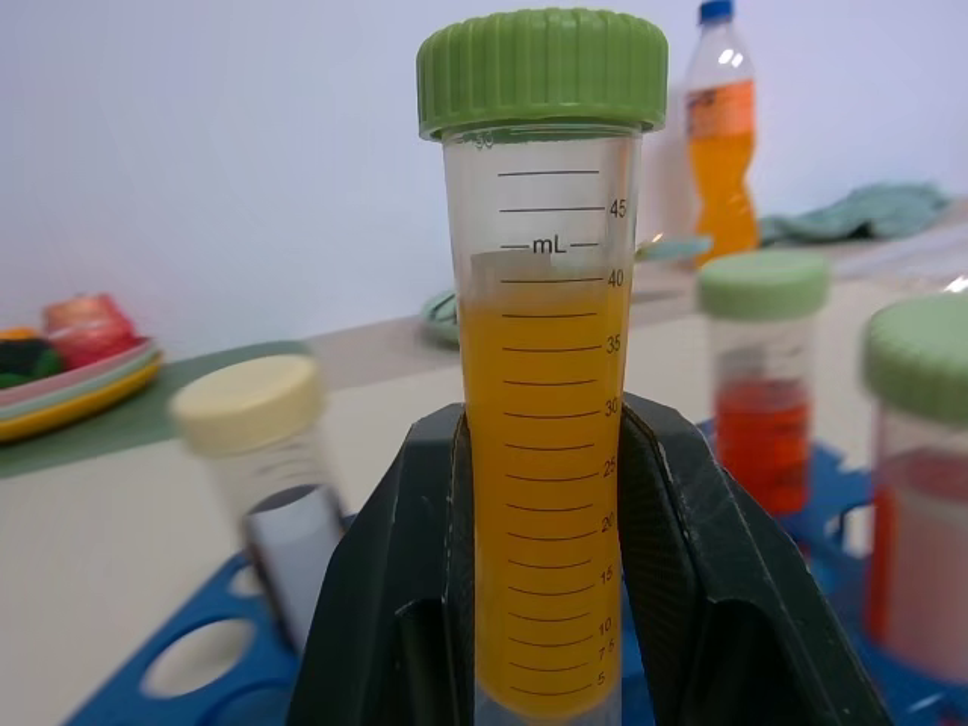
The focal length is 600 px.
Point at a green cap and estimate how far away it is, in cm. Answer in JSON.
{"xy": [577, 64], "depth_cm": 6.8}
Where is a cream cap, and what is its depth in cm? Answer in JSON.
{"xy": [250, 404], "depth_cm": 13.4}
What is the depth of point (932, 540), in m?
0.114
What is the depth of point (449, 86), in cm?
7.2
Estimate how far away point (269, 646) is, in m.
0.159
